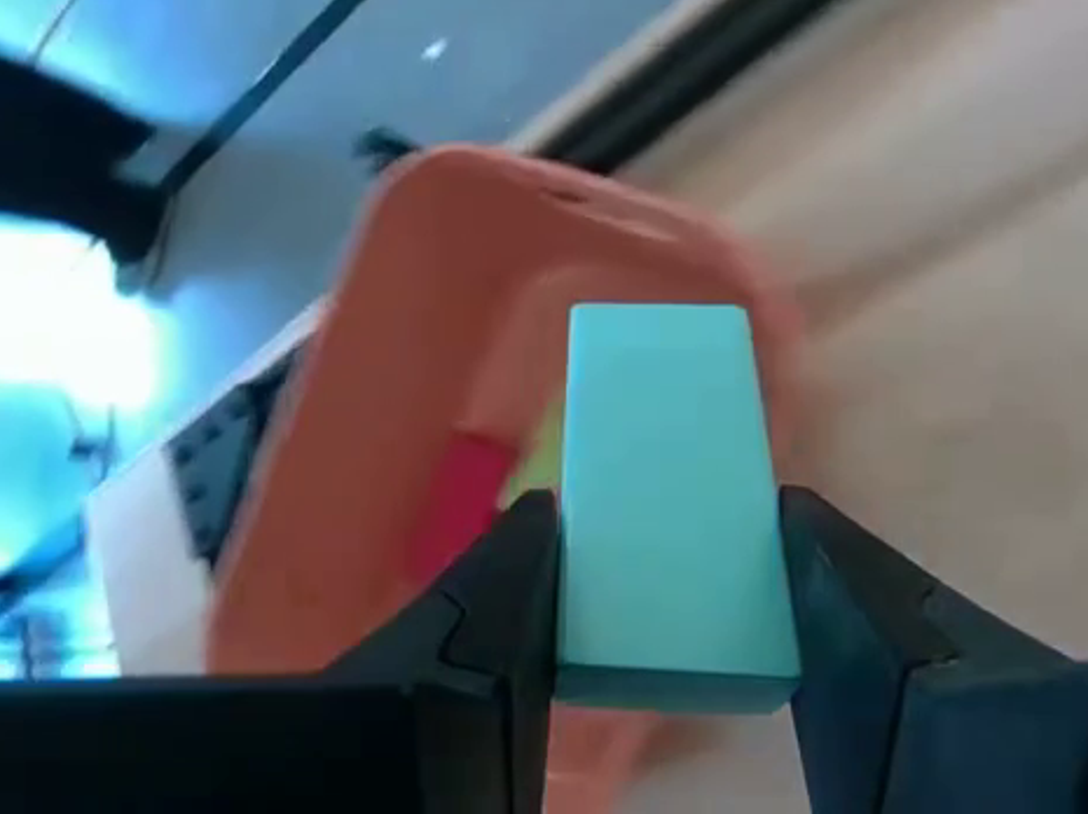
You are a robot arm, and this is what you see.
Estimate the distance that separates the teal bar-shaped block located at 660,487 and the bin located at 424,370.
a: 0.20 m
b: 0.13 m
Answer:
a
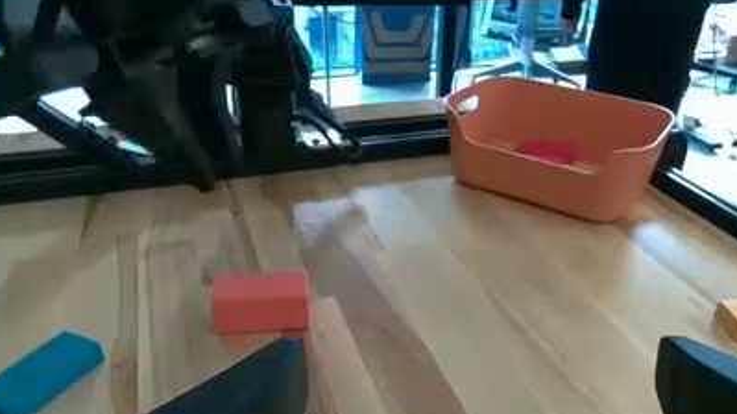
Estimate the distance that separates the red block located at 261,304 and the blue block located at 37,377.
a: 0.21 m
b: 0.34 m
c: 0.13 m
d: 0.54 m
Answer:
c
